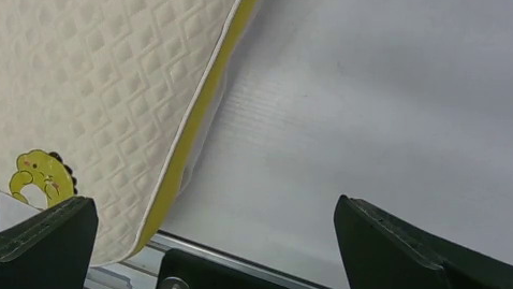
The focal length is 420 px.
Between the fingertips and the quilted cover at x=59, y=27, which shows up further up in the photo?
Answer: the quilted cover at x=59, y=27
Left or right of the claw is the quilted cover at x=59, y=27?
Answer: left
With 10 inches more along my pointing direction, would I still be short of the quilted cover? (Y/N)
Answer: N
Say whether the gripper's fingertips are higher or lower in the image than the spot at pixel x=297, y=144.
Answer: lower
